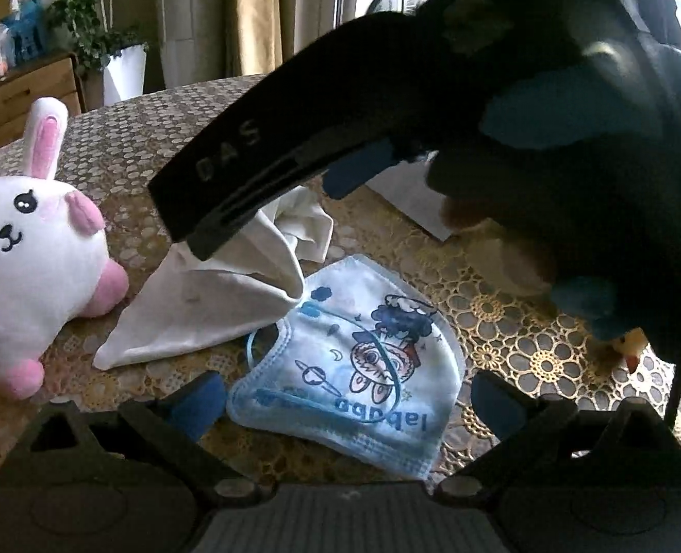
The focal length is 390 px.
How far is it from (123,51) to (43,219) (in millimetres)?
1492

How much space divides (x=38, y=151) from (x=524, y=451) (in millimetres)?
217

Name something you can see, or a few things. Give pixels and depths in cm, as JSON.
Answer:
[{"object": "crumpled white cloth", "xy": [209, 309], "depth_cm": 17.6}, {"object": "bunny", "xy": [18, 268], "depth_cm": 11.8}, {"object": "small yellow duck toy", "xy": [629, 346], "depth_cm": 16.5}]

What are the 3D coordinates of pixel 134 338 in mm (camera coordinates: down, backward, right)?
(30, -168, -101)

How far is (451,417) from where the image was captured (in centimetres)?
15.4

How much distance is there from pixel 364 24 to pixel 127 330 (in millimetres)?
172

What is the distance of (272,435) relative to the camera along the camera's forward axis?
0.144m

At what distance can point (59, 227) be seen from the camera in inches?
5.39

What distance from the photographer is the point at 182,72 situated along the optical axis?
4.498 feet

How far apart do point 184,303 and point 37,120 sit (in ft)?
0.399

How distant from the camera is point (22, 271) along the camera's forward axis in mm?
120

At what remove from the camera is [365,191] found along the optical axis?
0.279 meters

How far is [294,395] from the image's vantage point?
5.77 inches

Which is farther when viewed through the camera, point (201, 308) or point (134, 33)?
point (134, 33)

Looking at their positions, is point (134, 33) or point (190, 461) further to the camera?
point (134, 33)

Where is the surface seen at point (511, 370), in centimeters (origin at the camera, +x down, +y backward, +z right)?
(4.6, -17.1, 8.3)

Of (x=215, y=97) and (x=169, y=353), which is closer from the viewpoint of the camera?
(x=169, y=353)

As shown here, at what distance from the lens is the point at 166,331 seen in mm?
174
